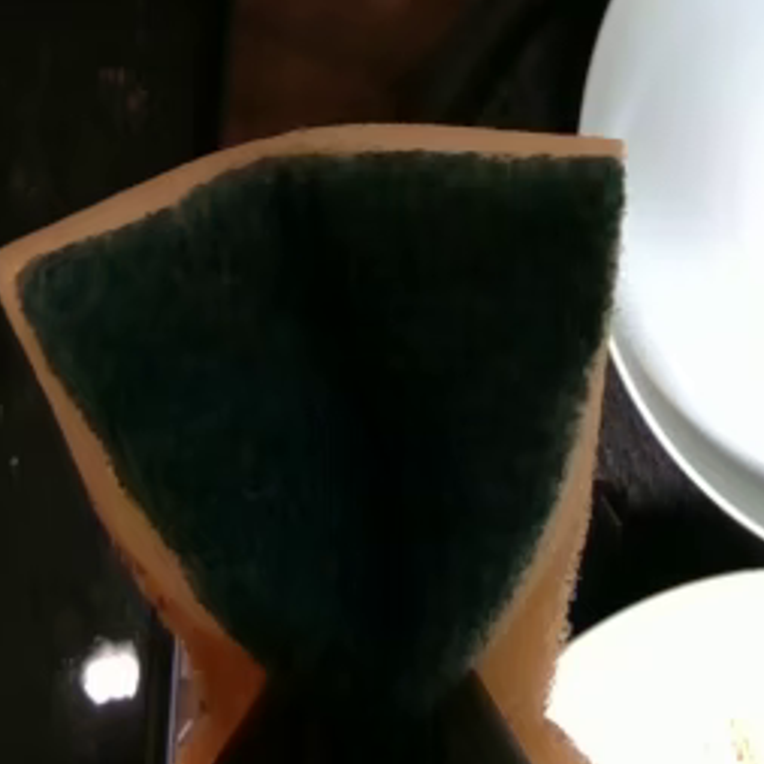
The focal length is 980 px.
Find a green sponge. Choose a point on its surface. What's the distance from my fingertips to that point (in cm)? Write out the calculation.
Where the fingertips would meet: pixel (360, 693), depth ≈ 9.5 cm
Green sponge: pixel (324, 333), depth ≈ 8.5 cm
Ahead = object depth − fingertip depth = 8.5 − 9.5 = -1.0 cm
Right of the fingertips ≈ -0.3 cm
Down from the fingertips ≈ -3.5 cm
Straight-line distance = √(ahead² + right² + down²) = √((-1.0)² + (-0.3)² + (-3.5)²) = 3.7 cm
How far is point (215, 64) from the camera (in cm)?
21.4
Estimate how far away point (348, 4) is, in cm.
21.7
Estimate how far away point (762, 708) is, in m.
0.227
